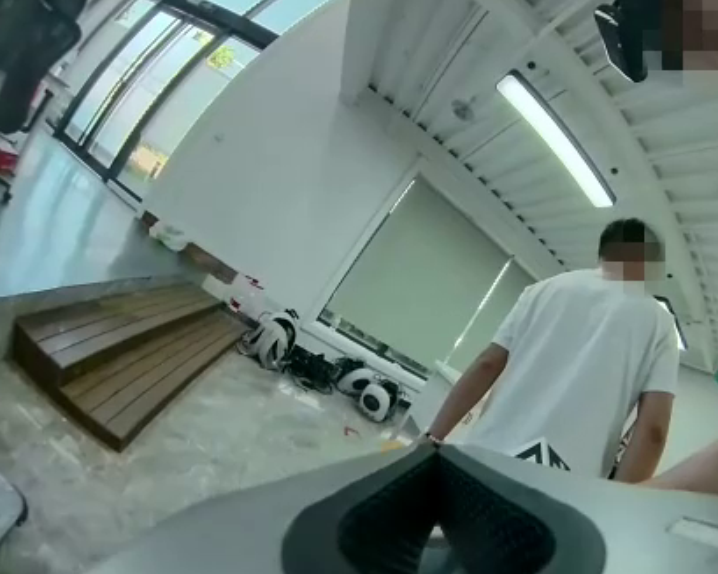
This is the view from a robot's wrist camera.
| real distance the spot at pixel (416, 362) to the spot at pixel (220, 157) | 3.26 metres |
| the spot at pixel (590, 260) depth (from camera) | 2.45 metres |
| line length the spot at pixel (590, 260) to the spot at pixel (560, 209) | 0.91 metres |
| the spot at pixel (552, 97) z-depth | 1.28 metres |
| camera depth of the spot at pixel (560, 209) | 2.23 metres |
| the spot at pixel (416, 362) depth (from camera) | 3.15 metres |
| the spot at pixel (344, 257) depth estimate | 2.91 metres |
